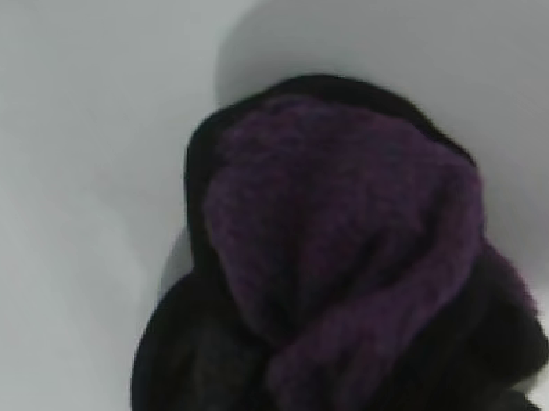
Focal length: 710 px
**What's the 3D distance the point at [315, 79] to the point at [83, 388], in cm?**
8.3

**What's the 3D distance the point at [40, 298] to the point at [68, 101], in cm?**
4.2

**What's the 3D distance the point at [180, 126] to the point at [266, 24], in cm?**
2.4

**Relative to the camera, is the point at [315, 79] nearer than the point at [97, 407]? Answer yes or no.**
Yes

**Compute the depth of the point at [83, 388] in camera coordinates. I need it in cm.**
15.3

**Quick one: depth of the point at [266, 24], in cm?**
11.7

